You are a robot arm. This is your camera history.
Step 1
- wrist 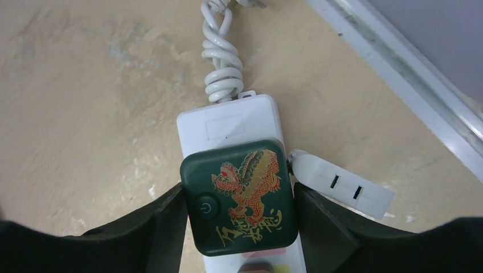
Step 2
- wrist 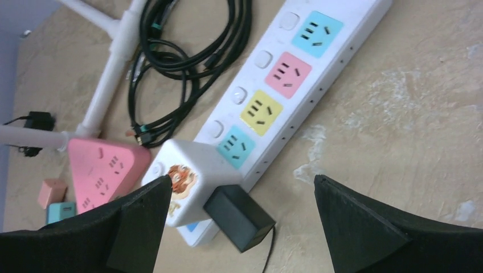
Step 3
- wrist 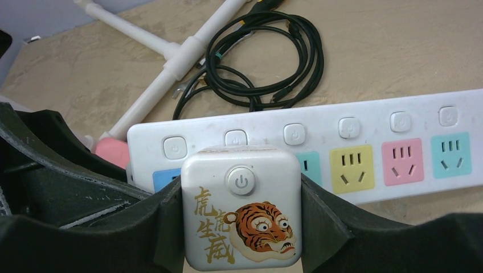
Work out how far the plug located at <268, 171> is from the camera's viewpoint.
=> about 4.4 inches
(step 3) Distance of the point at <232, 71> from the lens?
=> about 13.5 inches
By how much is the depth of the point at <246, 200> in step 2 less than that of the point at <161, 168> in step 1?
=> 1.3 inches
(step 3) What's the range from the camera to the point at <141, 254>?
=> about 3.4 inches
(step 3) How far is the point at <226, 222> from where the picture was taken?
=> about 4.4 inches
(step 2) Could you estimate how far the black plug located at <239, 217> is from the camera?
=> about 7.3 inches
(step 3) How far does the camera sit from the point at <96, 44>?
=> about 20.5 inches
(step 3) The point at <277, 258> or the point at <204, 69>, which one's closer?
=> the point at <277, 258>
